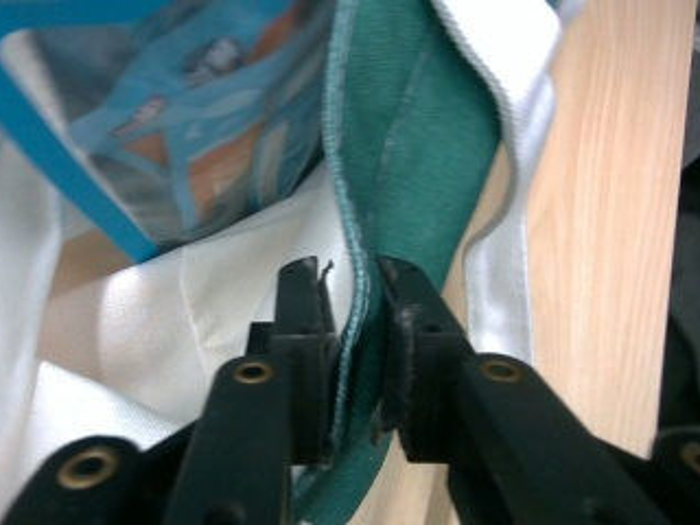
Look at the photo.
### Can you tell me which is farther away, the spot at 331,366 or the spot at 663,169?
The spot at 663,169

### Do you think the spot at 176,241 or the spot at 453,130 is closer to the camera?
The spot at 453,130

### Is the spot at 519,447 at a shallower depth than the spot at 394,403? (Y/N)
Y

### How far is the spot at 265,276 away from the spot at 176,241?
0.043m

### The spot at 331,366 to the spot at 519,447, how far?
0.034m

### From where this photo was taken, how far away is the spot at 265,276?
0.213m

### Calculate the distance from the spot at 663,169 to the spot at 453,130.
0.182m

